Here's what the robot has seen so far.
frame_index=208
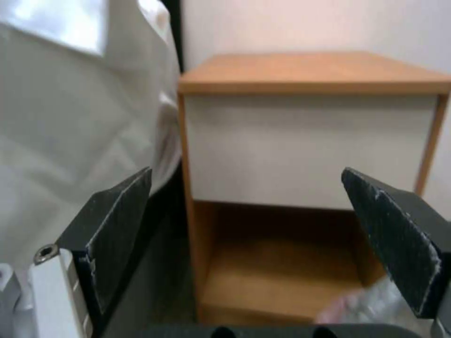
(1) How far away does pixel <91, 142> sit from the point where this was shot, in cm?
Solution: Approx. 19.0 centimetres
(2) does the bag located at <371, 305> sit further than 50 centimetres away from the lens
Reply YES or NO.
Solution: NO
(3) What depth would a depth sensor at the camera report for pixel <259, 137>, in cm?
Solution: Approx. 35.9 centimetres
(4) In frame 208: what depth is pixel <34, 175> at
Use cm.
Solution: Approx. 14.8 centimetres
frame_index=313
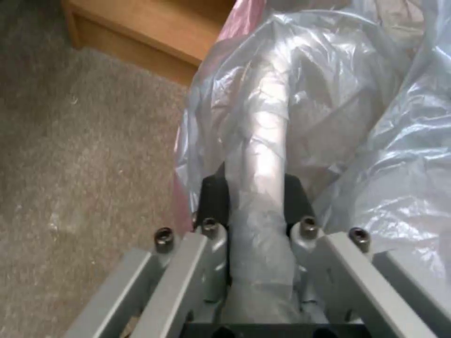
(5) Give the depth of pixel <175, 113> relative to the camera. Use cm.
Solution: Approx. 40.7 centimetres
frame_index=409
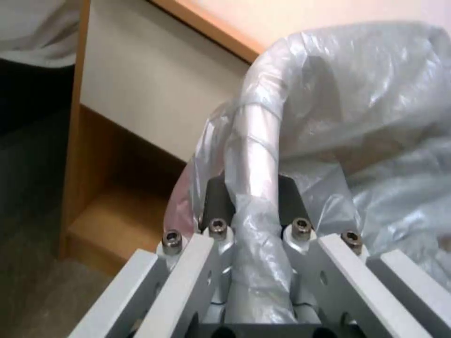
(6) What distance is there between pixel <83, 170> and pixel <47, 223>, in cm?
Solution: Approx. 16.9 centimetres
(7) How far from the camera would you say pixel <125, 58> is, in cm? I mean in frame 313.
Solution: Approx. 41.0 centimetres
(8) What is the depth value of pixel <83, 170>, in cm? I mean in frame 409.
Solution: Approx. 44.3 centimetres
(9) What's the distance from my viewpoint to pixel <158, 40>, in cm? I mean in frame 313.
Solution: Approx. 37.0 centimetres
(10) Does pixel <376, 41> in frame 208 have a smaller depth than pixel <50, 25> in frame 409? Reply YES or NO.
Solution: NO
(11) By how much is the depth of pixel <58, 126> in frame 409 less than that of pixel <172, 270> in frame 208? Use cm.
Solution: 14.6 centimetres
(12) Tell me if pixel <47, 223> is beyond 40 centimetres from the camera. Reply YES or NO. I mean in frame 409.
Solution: YES
